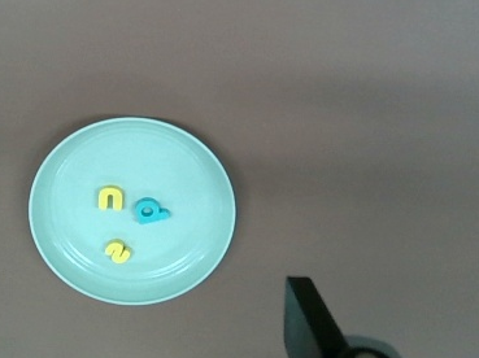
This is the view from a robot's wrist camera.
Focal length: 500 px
Question: What's the depth of the blue plate @ (x=175, y=238) in this frame?
A. 100.0 cm B. 196.0 cm C. 51.0 cm D. 26.0 cm
Answer: C. 51.0 cm

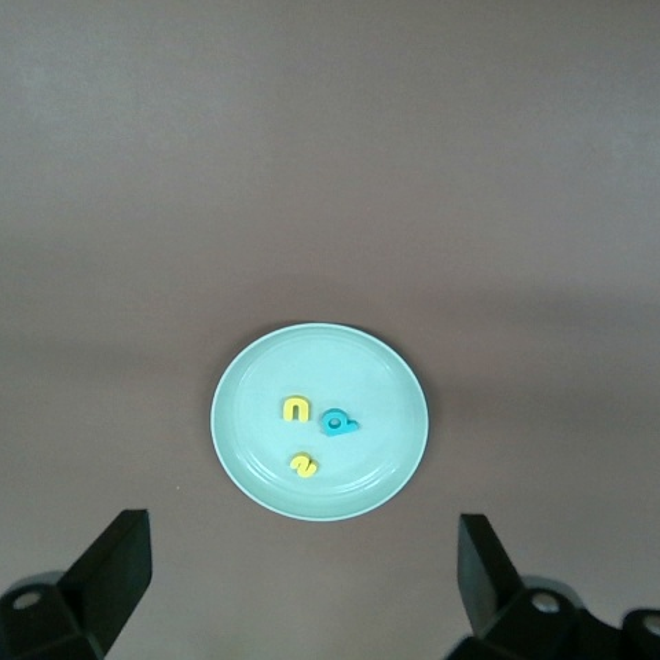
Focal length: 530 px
Question: What's the depth of the blue plate @ (x=348, y=374) in this frame?
A. 26.3 cm B. 49.1 cm
Answer: B. 49.1 cm

